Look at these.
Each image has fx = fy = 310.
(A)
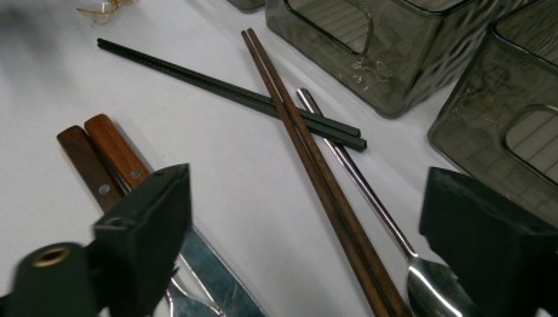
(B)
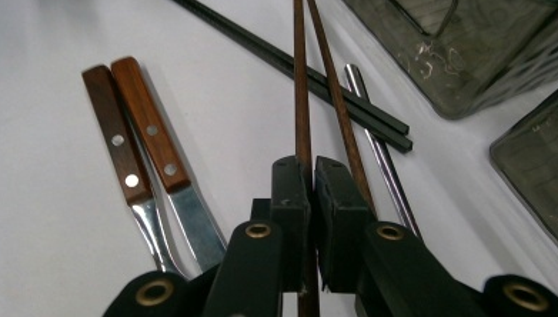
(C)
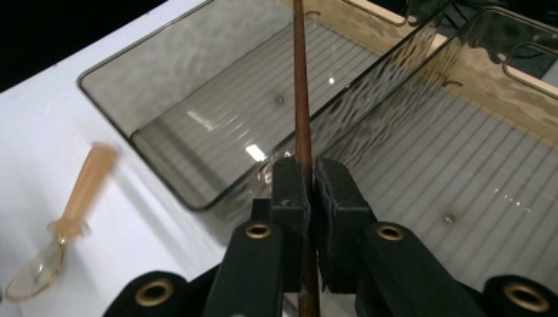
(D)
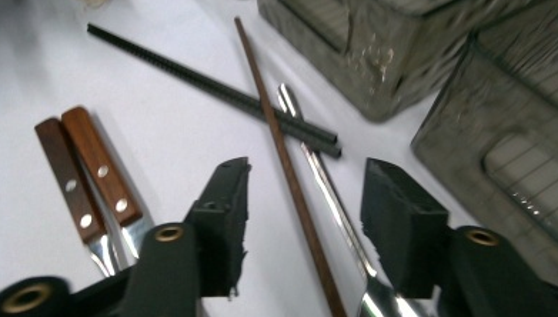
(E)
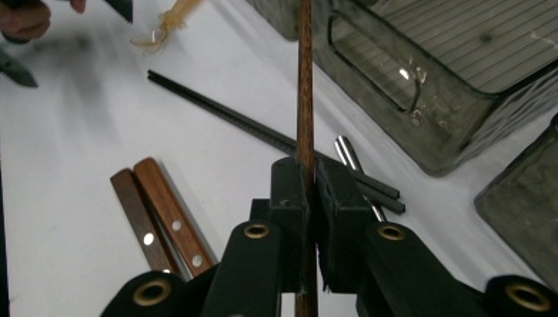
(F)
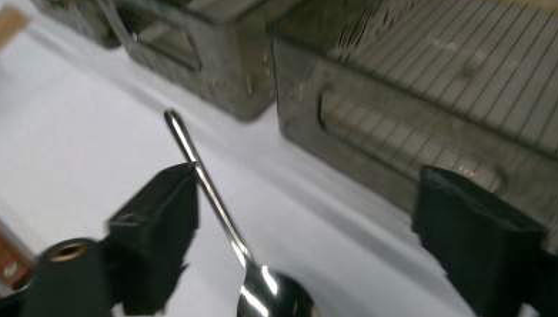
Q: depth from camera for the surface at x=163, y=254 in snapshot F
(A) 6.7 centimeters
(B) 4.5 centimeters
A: (A)
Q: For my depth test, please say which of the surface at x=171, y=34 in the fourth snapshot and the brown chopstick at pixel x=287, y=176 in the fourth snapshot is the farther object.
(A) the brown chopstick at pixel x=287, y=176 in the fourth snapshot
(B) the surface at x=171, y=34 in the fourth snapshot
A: (B)
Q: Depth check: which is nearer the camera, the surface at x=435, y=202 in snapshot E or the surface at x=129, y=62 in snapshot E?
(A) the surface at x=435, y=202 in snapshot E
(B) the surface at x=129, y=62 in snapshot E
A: (A)
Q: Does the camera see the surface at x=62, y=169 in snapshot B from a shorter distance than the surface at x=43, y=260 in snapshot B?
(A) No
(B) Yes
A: (A)
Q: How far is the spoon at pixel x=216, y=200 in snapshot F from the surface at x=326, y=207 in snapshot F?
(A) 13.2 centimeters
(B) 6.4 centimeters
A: (B)
